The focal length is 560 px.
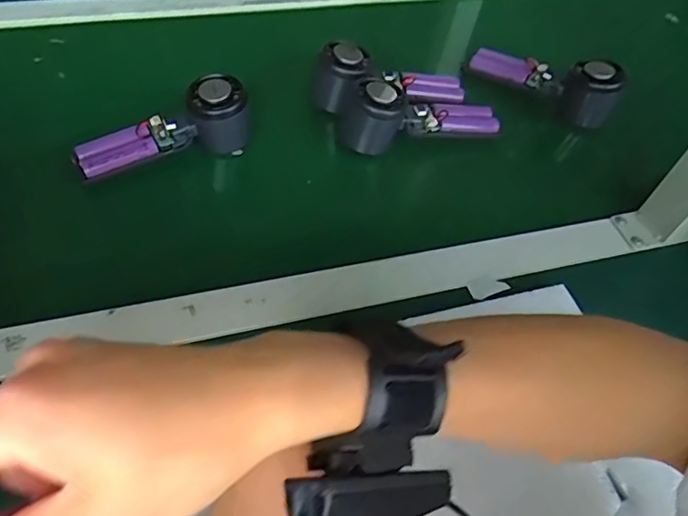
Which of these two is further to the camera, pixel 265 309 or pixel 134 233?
pixel 134 233

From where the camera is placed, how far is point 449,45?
0.823m

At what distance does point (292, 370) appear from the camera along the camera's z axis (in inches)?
8.05

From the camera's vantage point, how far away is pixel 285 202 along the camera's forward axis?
0.634 m

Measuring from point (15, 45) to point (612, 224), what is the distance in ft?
2.104

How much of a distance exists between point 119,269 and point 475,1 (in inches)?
23.63

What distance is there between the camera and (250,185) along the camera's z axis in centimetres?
63.0

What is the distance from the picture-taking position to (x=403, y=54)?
79.3cm

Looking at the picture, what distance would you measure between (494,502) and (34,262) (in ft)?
1.710

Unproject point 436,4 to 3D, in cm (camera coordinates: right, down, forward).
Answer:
(12.7, -35.0, 77.3)

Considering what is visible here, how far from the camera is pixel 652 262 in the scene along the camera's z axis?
19.63 inches

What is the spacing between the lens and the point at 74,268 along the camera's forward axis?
0.607 metres

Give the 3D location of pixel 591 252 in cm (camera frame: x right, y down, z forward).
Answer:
(22.4, -0.5, 51.5)

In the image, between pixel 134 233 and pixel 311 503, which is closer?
pixel 311 503

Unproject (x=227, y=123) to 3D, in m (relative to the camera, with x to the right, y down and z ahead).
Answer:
(-0.107, -0.123, 0.505)

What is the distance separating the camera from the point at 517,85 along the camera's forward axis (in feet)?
2.037

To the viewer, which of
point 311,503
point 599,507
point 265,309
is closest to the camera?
point 311,503

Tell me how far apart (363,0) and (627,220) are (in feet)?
1.421

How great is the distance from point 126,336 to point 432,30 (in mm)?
625

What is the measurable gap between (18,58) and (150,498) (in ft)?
1.946

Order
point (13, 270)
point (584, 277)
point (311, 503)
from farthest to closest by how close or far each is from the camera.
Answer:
point (13, 270), point (584, 277), point (311, 503)

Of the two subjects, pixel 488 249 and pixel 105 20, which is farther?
pixel 105 20

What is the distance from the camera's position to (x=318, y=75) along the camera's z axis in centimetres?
57.3
